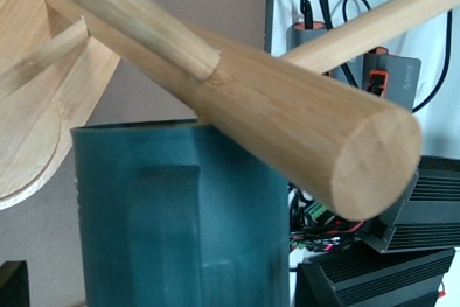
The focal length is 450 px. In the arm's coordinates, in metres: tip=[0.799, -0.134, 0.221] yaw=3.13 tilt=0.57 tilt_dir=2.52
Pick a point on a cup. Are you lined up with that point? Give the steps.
Cup: pixel (199, 277)
Going straight down, the gripper lands at: (162, 289)
Error right in the picture ~ 0.000 m
Error up in the picture ~ 0.030 m
Picture right, in the arm's axes = (cos(yaw), sin(yaw)) = (cos(3.13), sin(3.13)) = (-1.000, 0.012)
Picture up, in the arm's axes = (-sin(yaw), cos(yaw)) = (-0.012, -1.000)
Move = error right * picture right + error up * picture up = 0.000 * (-1.000, 0.012) + 0.030 * (-0.012, -1.000) = (0.000, -0.030) m
Target = tip + move = (0.799, -0.134) + (0.000, -0.030) = (0.799, -0.164) m
Distance to move = sqrt(0.000**2 + (-0.030)**2) = 0.030 m
Lined up (within 0.02 m)? 0.030 >= 0.02, so no
